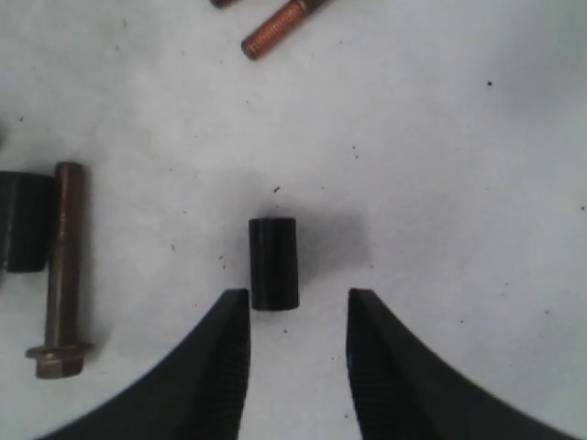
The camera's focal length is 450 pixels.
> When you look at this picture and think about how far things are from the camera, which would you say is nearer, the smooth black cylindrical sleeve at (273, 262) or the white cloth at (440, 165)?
The smooth black cylindrical sleeve
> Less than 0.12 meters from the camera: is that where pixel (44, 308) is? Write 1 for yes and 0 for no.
0
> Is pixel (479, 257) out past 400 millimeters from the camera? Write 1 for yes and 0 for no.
0
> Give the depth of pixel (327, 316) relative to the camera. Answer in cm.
About 17.7 centimeters
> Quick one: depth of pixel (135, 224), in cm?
About 16.9 centimeters
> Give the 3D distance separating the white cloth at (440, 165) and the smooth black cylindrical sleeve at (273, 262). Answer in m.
About 0.085 meters
